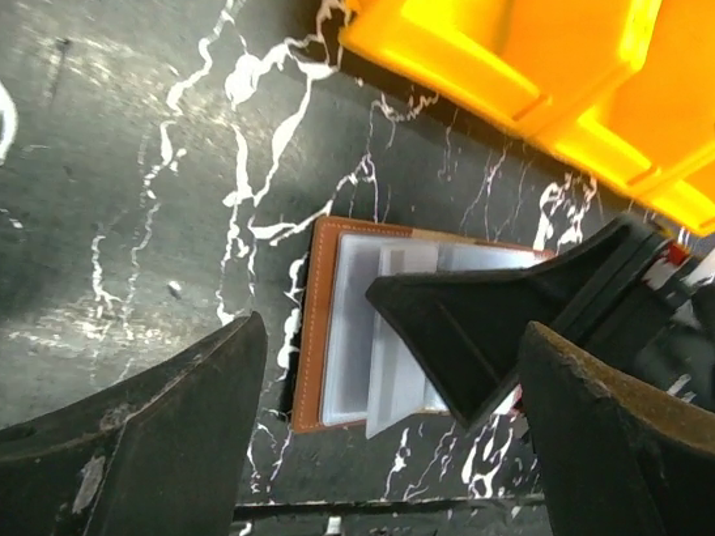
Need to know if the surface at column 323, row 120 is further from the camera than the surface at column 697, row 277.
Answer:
yes
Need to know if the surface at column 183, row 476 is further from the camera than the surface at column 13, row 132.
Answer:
no
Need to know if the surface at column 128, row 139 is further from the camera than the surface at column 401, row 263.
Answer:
no
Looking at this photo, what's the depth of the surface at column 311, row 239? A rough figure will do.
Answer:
27 centimeters
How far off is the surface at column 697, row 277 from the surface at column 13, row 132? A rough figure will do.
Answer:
24 centimeters
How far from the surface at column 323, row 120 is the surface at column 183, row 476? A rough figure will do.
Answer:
19 centimeters
